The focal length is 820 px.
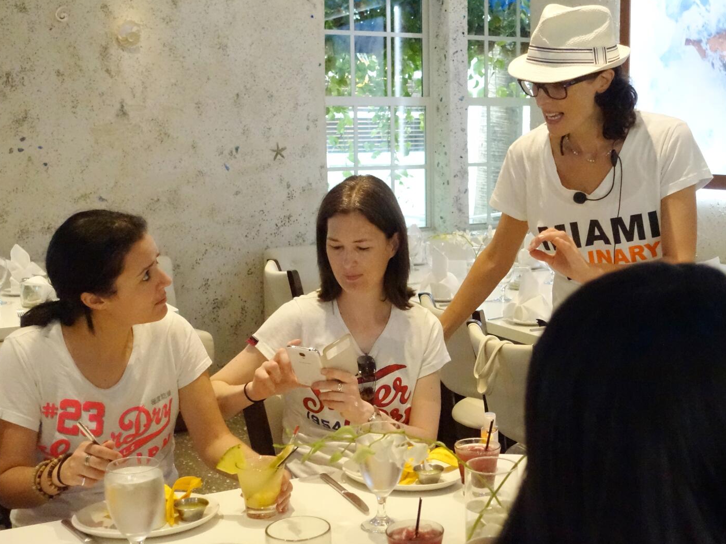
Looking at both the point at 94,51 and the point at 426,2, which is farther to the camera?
the point at 426,2

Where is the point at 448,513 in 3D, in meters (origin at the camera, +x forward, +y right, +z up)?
(1.51, 0.16, -0.45)

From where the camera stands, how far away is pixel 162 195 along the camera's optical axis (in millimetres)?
5036

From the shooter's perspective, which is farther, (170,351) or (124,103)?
(124,103)

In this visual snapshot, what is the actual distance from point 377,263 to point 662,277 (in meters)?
1.54

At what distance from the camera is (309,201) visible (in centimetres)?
545

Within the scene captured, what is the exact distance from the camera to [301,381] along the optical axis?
5.99 feet

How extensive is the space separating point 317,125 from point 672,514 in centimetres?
493

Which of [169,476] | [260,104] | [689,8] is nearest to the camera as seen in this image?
[169,476]

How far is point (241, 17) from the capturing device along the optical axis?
5.10 meters

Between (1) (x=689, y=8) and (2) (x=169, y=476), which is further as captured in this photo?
(1) (x=689, y=8)

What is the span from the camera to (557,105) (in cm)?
224

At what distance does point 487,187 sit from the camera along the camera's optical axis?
626cm

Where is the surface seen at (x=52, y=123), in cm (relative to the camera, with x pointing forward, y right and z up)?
(475, -180, 87)

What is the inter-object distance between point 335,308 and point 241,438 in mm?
2353

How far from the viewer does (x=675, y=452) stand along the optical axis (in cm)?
65

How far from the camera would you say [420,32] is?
19.2 ft

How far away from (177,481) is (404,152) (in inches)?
183

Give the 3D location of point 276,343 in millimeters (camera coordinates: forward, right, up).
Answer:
(2234, -237, -197)

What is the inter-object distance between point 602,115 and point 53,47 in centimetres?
352

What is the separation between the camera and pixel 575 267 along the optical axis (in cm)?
214

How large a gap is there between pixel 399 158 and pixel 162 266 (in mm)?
2022

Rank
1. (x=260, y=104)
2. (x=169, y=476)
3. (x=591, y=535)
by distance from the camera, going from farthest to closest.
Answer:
(x=260, y=104) > (x=169, y=476) > (x=591, y=535)
